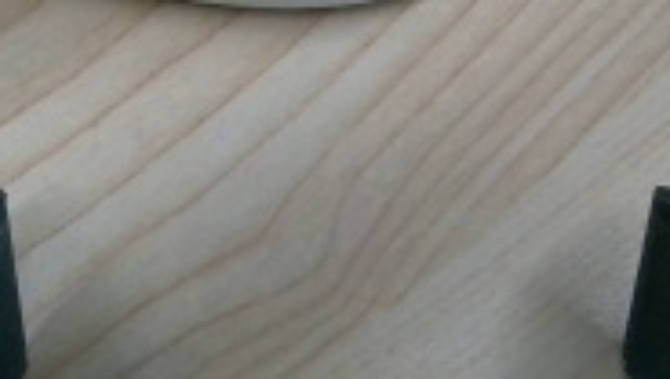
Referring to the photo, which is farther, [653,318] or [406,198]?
[406,198]

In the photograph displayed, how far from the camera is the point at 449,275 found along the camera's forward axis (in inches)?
4.29

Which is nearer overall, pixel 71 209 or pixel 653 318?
pixel 653 318

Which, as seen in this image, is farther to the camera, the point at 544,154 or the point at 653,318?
the point at 544,154

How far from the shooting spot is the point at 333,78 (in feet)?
0.405

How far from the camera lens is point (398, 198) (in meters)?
0.114

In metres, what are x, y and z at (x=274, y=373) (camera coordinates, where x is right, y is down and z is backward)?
(-0.008, 0.024, -0.100)

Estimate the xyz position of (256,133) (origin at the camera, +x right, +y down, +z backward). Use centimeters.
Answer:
(-1.2, -0.8, -11.8)

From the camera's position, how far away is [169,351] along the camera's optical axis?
0.100 m

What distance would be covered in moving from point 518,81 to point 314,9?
34mm

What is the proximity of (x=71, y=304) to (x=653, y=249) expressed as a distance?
71 mm

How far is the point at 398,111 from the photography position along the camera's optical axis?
0.399 feet

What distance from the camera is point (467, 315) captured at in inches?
4.18

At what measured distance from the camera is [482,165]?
118 millimetres

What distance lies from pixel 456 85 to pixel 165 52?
4.5cm

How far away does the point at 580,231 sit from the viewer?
4.49 inches

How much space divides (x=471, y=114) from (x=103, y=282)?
0.059 m

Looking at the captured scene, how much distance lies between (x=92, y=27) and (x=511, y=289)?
75mm

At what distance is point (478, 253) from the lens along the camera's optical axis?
11.1 cm

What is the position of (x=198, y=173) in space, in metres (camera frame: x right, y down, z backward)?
(-0.020, -0.002, -0.114)

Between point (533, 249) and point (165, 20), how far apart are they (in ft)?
0.218
